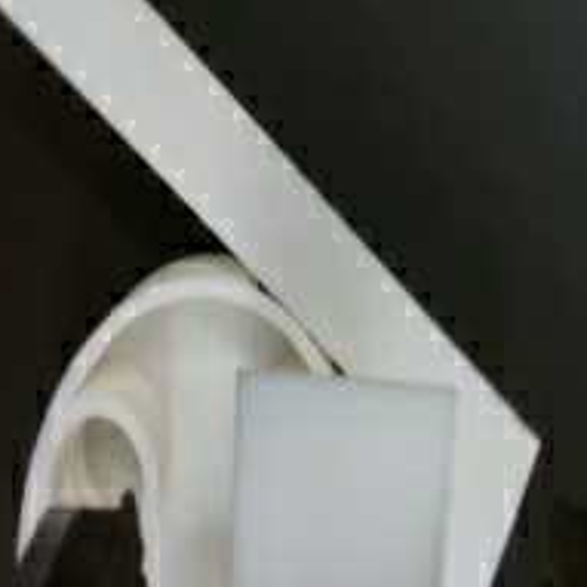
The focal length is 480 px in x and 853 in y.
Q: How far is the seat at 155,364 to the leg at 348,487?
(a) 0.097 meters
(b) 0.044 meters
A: a
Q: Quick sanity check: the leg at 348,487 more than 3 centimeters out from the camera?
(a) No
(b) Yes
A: b
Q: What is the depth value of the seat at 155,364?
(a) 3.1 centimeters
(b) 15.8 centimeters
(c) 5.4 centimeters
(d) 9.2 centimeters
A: b
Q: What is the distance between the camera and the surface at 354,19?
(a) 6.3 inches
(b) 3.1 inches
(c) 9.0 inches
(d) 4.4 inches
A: a
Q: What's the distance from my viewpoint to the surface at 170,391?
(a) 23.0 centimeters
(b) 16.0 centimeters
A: b
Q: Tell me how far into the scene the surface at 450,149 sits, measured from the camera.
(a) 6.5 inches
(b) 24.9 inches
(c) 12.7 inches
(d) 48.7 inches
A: a
